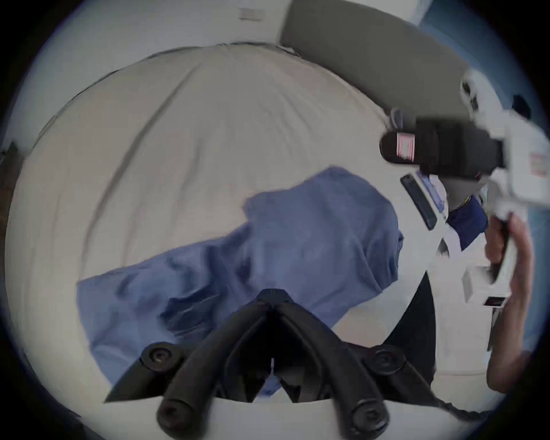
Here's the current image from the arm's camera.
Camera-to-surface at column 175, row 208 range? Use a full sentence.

The surface at column 175, row 208 lies at roughly 0.177 meters from the camera.

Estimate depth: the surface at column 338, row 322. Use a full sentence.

From where the picture was taken, the surface at column 338, row 322 is about 0.174 meters away.

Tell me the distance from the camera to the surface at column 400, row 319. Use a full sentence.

From the viewpoint of this photo, the surface at column 400, row 319 is 0.194 meters away.

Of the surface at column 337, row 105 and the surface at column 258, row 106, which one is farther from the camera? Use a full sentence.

Looking at the surface at column 258, row 106 and the surface at column 337, row 105, the one further back is the surface at column 337, row 105.

